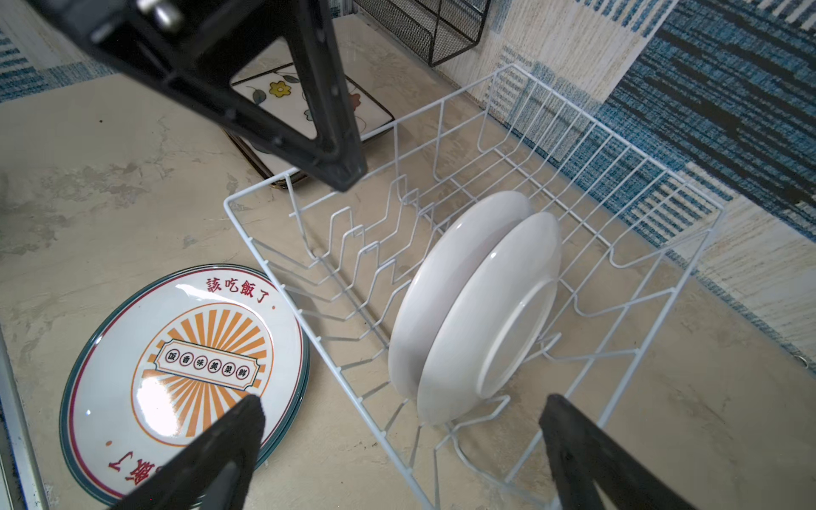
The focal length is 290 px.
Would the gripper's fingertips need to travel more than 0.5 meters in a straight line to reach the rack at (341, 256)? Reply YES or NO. NO
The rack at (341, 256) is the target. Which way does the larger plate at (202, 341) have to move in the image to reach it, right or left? right
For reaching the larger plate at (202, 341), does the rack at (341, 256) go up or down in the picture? down
